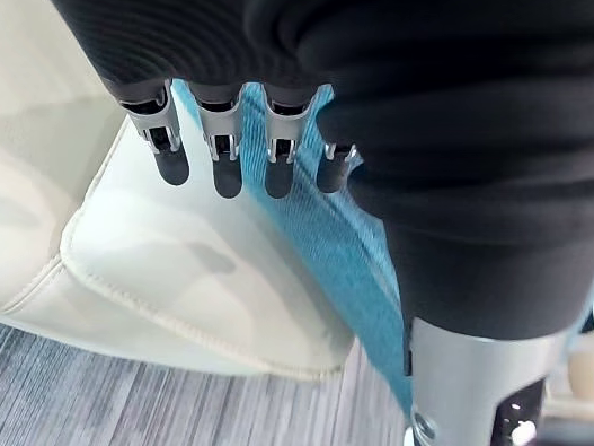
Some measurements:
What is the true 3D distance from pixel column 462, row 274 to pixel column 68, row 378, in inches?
25.8

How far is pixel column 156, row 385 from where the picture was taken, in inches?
25.0

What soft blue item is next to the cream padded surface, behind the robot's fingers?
Cloth

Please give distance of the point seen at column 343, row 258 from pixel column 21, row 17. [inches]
9.8

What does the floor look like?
Grey, streaked, wood-like flooring

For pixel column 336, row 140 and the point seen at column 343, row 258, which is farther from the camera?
point seen at column 343, row 258

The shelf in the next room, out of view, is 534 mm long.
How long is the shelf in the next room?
The shelf in the next room is 534 mm long.

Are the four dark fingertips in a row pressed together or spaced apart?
The four fingertips are spaced apart.

